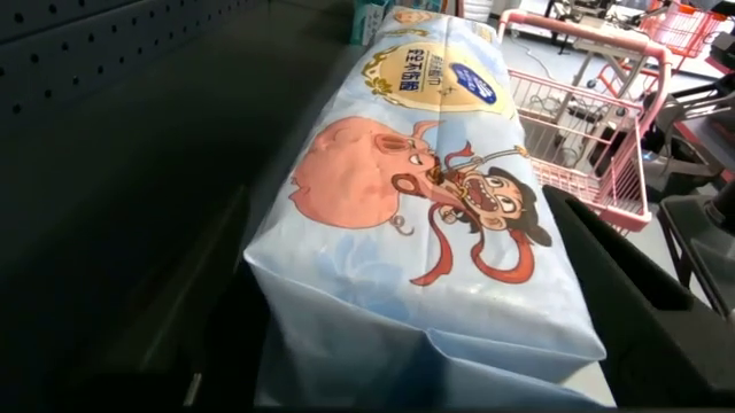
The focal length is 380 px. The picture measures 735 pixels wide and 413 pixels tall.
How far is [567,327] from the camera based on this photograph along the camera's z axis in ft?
0.222

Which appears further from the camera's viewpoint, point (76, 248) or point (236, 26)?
point (236, 26)

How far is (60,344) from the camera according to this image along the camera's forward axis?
16.0cm

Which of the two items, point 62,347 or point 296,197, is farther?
point 62,347

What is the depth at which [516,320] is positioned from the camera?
68 millimetres

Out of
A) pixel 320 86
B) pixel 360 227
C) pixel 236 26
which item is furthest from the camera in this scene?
pixel 236 26

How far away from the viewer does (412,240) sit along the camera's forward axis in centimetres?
7.8

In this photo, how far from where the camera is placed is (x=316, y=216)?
0.080 m

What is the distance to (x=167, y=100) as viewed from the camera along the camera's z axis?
317mm

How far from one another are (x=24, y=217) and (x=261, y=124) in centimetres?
16.7

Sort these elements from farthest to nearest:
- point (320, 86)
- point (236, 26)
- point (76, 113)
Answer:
point (236, 26), point (320, 86), point (76, 113)

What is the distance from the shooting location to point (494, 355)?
0.228 feet

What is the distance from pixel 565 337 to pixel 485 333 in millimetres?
14

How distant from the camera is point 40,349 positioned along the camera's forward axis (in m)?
0.157

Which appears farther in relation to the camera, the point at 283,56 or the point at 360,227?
the point at 283,56

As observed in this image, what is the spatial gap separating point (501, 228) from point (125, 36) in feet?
1.250

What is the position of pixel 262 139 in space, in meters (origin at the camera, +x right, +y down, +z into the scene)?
(-0.083, -0.061, 0.299)

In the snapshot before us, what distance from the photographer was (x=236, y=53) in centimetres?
41.3

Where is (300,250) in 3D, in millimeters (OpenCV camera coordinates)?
(-13, 7, 72)

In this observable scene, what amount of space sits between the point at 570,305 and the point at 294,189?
0.202 ft

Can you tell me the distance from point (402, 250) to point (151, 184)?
22.1cm

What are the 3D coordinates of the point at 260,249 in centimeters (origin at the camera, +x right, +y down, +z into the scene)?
(-2.0, 0.7, 7.2)

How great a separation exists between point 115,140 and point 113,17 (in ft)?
0.422
